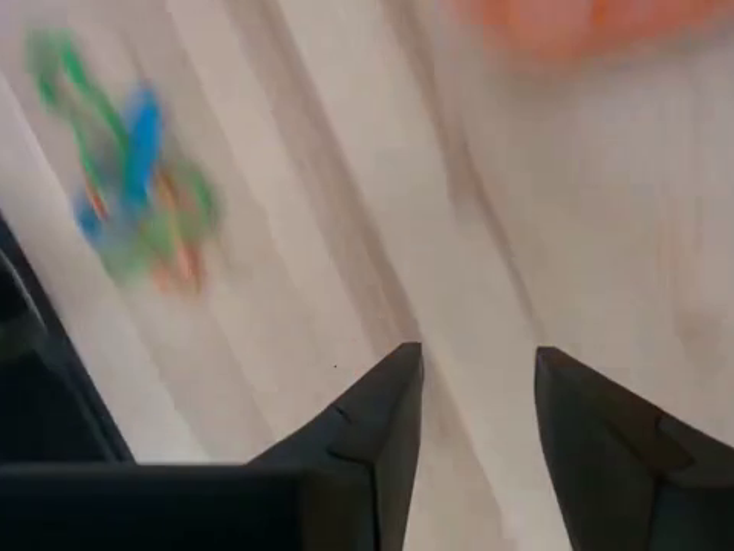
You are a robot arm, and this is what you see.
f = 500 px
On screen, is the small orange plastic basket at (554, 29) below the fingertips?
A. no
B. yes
A

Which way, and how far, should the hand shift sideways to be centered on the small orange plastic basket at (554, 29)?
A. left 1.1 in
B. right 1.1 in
B

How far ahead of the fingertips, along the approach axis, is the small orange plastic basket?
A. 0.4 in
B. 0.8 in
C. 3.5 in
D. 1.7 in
C

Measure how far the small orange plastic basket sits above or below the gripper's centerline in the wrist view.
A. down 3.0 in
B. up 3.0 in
B

